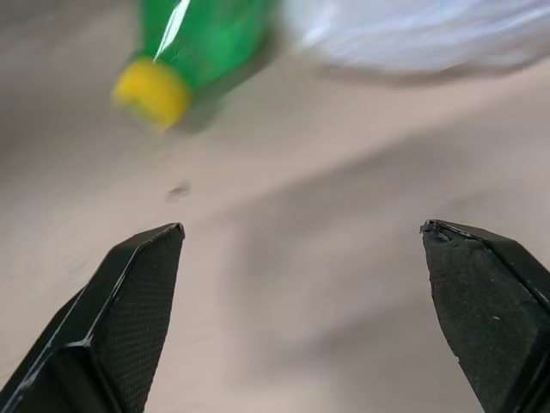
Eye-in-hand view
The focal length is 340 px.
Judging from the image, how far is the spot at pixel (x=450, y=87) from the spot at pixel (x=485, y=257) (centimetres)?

11.7

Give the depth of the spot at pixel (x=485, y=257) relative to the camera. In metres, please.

0.072

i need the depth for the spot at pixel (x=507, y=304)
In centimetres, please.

6.4

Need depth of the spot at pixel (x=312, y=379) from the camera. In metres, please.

0.111

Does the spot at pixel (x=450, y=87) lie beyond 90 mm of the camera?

Yes

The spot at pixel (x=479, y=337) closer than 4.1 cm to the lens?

No

